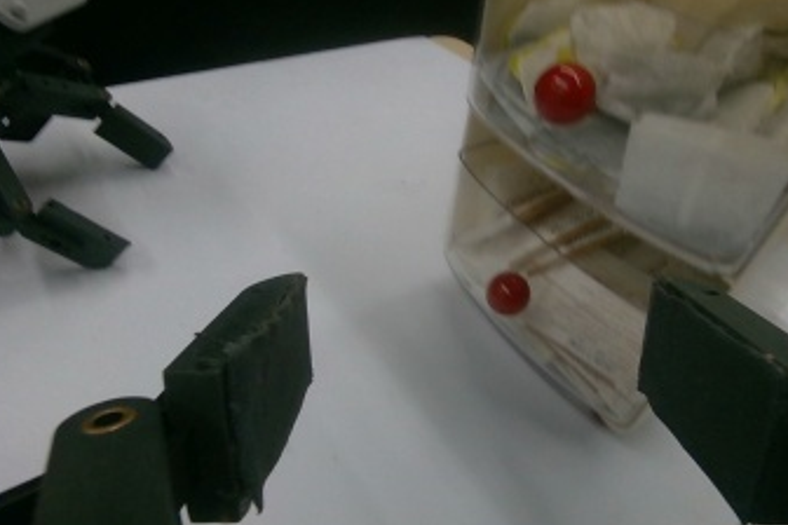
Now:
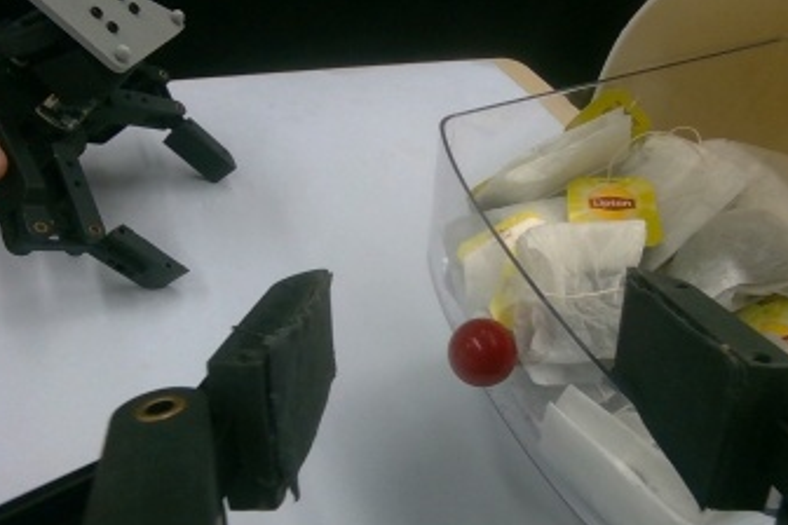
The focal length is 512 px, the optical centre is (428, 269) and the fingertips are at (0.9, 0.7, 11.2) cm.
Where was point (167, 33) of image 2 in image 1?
[71, 0]
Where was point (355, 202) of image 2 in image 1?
[304, 170]
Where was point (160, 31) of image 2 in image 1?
out of view
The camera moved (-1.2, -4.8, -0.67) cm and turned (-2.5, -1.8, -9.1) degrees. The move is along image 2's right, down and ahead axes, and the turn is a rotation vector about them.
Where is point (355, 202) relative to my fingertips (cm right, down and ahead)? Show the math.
Same point in image 1: (304, 170)
Lens distortion: small
Without the rotation = (304, 170) rotated by (2.5, 1.8, 9.1) degrees = (339, 130)
Parallax in y = 130 - 202 = -72 px
Pixels from centre = 130 - 269 = -139 px
Depth = (focal length * move down - pixels from centre * move ahead) / parallax = (512 * (-4.8) - (-139) * (-0.67)) / (-72) = (-2457.6 - 93.13) / (-72) = -2550.73 / (-72) = 35.4 cm
Right of the camera = (x - centre x) * depth / focal length = (355 - 428) * 35.4 / 512 = -5.0 cm
Down from the camera = (y - centre y) * depth / focal length = (202 - 269) * 35.4 / 512 = -4.6 cm
From the fingertips = (right, down, depth) - fingertips = (-5.0, -4.6, 35.4) - (0.9, 0.7, 11.2) = (-5.9, -5.3, 24.2) cm
Between the fingers? no
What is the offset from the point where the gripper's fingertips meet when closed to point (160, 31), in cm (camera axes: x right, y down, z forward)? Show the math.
Same point in image 1: out of view, so can't triangulate
Depth ~ 23.3 cm
Right of the camera = (x - centre x) * depth / focal length = (160 - 428) * 23.3 / 512 = -12.2 cm
Down from the camera = (y - centre y) * depth / focal length = (31 - 269) * 23.3 / 512 = -10.8 cm
From the fingertips = (right, down, depth) - fingertips = (-12.2, -10.8, 23.3) - (0.9, 0.7, 11.2) = (-13.1, -11.5, 12.1) cm
Between the fingers? no
